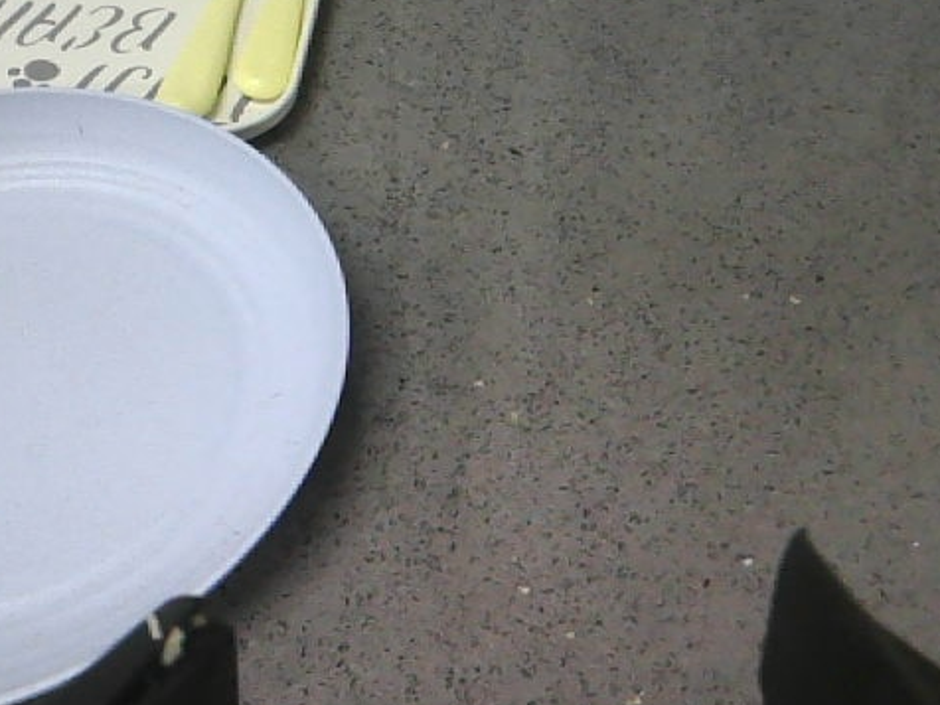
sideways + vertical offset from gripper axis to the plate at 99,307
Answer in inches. 5.3 inches to the left, then 0.8 inches down
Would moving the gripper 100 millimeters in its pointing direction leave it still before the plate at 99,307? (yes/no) yes
